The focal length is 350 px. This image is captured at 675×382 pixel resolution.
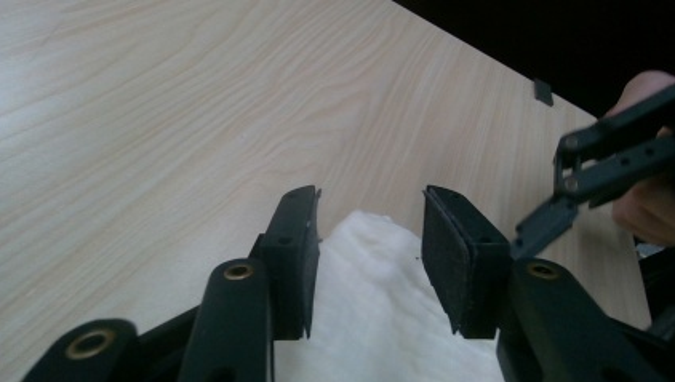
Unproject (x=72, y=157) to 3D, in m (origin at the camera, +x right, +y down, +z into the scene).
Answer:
(-0.126, -0.016, 0.164)

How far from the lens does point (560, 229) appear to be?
0.489 ft

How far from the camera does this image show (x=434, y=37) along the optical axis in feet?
1.236

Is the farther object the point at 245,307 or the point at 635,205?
the point at 635,205

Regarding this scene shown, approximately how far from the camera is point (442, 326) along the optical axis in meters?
0.166

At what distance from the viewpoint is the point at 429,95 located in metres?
0.301

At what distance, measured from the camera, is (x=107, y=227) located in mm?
150

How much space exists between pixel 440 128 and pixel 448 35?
0.178 m

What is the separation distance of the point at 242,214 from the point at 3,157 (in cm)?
10.6

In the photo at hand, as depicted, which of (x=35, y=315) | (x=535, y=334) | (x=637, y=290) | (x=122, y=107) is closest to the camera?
(x=535, y=334)

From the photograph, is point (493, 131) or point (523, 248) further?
point (493, 131)

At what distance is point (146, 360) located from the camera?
0.061m

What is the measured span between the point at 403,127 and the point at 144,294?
0.653 feet

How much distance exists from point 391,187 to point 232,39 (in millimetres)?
164

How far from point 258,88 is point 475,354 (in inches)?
8.02

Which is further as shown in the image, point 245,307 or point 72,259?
point 72,259

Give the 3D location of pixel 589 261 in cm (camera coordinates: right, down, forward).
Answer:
(17.4, 4.9, 23.8)

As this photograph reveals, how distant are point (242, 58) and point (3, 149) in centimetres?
14.7

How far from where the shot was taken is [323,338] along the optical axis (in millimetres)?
150

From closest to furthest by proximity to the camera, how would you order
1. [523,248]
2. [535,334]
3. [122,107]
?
[535,334] → [523,248] → [122,107]

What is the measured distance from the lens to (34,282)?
0.426ft

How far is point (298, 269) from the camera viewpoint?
73 millimetres

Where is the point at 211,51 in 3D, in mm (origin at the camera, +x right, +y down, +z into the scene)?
(-88, -98, 243)
